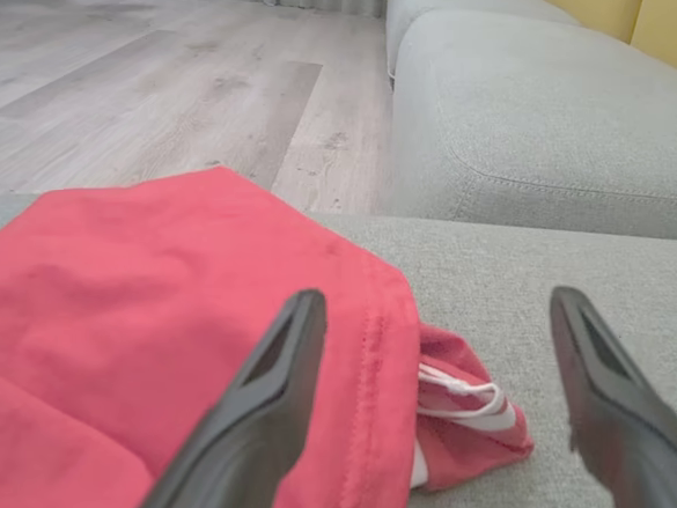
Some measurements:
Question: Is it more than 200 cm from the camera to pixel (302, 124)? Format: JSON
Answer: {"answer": false}

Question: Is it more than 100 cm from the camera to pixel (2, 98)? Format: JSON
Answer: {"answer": true}

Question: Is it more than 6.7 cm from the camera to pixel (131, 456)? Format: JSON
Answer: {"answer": true}

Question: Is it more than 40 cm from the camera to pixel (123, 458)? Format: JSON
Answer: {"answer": false}

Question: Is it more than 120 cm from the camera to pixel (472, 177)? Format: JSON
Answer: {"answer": false}

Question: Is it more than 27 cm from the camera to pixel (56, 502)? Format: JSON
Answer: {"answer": false}

